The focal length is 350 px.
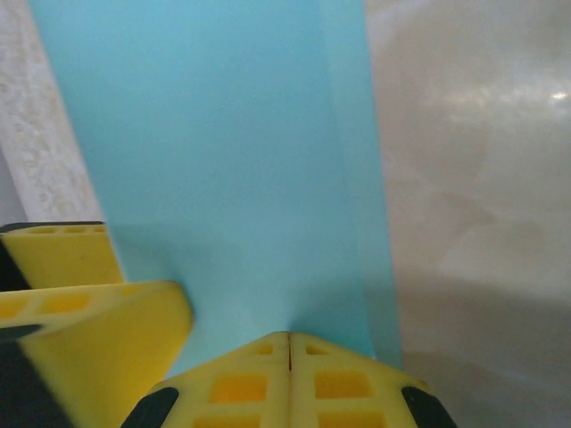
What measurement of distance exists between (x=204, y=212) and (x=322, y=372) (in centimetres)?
5.3

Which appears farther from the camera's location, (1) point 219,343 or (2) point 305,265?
(1) point 219,343

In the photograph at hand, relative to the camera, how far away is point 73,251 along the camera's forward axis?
139 millimetres

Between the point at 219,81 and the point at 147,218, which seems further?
the point at 147,218

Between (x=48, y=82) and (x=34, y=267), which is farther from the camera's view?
(x=48, y=82)

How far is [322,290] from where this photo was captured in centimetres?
8.6

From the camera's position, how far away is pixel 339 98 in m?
0.069

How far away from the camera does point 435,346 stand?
0.071 metres

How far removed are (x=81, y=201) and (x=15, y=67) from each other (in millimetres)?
124

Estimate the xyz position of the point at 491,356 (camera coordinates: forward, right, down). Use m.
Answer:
(0.063, 0.037, 0.025)

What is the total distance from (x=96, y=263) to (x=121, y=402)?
0.076m

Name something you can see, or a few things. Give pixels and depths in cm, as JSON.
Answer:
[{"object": "yellow block", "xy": [99, 312], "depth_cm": 7.7}]

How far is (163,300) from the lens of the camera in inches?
3.89

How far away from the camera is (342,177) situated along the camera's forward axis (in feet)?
0.244

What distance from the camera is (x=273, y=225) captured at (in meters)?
0.088

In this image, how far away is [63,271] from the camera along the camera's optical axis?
13.9 cm

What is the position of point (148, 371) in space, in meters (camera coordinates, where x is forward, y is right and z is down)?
(0.089, -0.035, 0.039)

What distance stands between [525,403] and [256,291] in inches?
2.48
